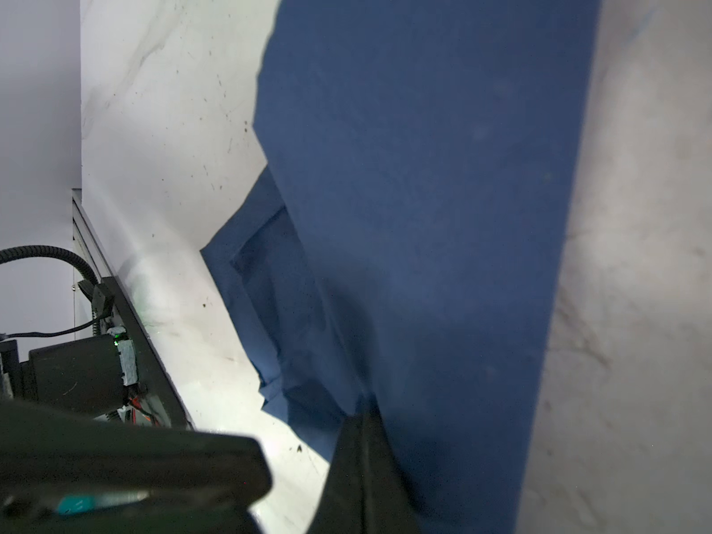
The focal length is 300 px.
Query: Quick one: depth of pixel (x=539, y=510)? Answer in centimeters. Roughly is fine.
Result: 7
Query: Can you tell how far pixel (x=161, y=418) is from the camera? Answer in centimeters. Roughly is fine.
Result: 23
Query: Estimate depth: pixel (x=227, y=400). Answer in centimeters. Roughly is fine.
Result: 17
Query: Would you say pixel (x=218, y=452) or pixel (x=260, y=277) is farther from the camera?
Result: pixel (x=260, y=277)
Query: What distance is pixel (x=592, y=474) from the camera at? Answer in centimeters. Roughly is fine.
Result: 6
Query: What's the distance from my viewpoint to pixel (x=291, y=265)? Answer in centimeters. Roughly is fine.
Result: 12
